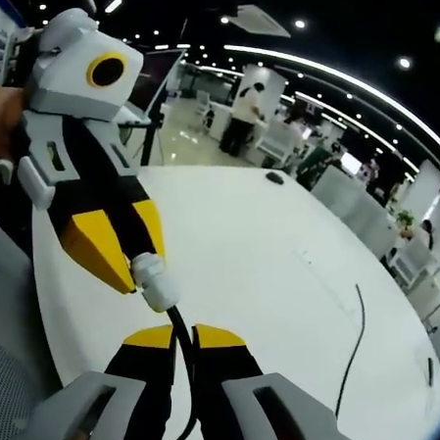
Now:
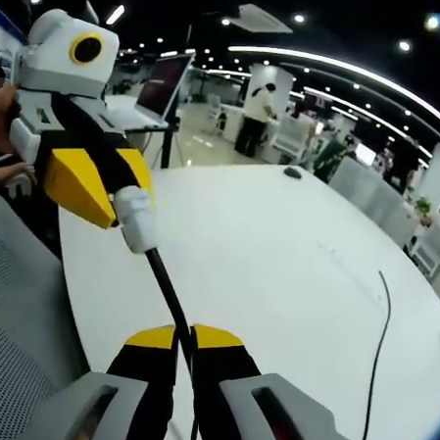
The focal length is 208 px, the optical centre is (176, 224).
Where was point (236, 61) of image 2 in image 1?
[230, 60]
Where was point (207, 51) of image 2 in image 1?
[202, 47]
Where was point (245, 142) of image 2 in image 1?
[230, 141]
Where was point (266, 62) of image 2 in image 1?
[260, 63]
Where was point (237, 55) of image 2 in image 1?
[232, 54]
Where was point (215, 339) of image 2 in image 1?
on the gripper
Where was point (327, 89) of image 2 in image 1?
[319, 96]
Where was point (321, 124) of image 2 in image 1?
[309, 130]
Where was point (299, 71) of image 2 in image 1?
[293, 75]
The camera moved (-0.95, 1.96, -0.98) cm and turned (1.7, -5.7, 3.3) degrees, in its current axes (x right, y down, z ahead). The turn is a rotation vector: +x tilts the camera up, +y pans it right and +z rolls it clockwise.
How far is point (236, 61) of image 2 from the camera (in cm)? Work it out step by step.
Match in image 1: (230, 60)
Lens distortion: too large to triangulate
Depth by eye ≈ 448.5 cm
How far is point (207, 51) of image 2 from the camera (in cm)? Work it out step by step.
Match in image 1: (202, 47)
Lens distortion: too large to triangulate
Depth by eye ≈ 443.7 cm
